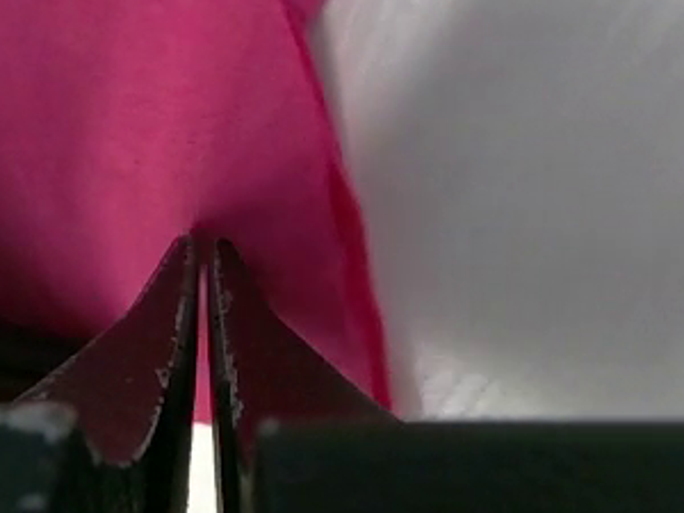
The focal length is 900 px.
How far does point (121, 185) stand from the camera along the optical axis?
0.484 ft

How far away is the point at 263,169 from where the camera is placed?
13.6 centimetres

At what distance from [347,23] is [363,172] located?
2.2 cm

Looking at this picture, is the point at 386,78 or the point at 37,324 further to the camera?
the point at 37,324

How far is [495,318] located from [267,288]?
0.036 metres

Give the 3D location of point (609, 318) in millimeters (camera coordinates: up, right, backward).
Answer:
(-8, 34, -122)

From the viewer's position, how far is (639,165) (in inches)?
4.40

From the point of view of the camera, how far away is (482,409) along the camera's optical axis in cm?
13.8

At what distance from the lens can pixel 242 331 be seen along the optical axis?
0.103 meters

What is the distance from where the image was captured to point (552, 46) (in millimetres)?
111

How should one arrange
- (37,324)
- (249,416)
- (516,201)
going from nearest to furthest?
(249,416)
(516,201)
(37,324)

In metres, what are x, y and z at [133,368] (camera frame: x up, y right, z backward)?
(-0.011, -0.021, -0.090)

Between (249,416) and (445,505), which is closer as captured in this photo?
(445,505)

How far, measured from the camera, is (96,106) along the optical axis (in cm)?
14.3

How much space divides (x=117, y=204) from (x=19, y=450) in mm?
120

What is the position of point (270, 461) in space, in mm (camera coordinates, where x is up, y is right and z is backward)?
(-8, -3, -34)

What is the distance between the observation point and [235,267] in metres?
0.129

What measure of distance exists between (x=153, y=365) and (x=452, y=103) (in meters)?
0.055

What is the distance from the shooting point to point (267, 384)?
88 millimetres

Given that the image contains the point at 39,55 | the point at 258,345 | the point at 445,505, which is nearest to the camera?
the point at 445,505

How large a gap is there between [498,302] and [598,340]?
14 mm

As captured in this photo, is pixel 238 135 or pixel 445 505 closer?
pixel 445 505
